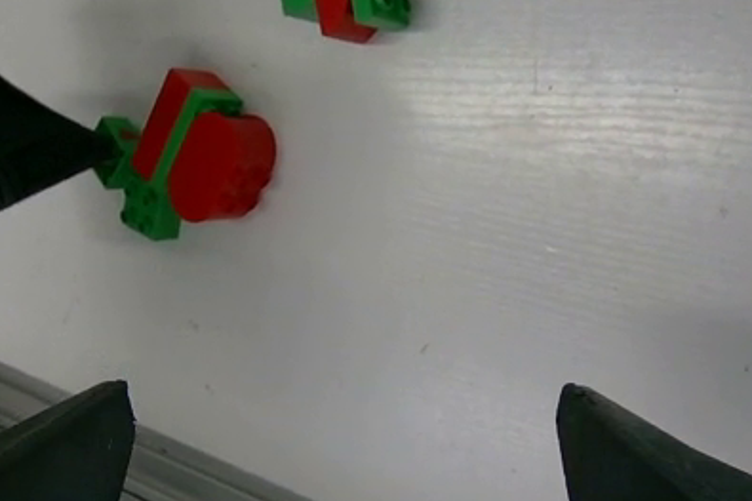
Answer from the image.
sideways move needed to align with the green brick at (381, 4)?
Right 0.9 cm.
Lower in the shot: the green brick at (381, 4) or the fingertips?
The fingertips.
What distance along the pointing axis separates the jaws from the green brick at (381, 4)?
Roughly 23.0 cm.
